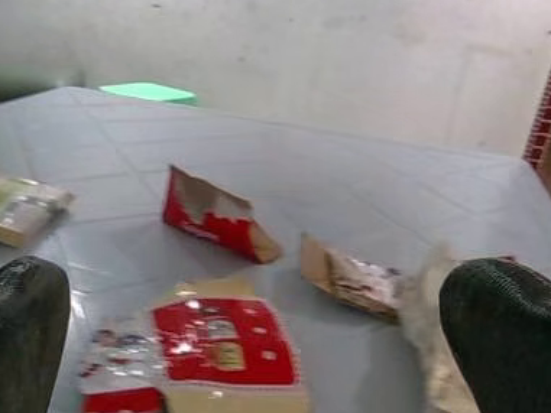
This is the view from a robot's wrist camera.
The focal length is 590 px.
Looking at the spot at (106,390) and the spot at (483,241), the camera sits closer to the spot at (106,390).
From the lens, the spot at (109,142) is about 768 mm away.
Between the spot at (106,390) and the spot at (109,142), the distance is 536 mm.
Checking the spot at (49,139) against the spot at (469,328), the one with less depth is the spot at (469,328).
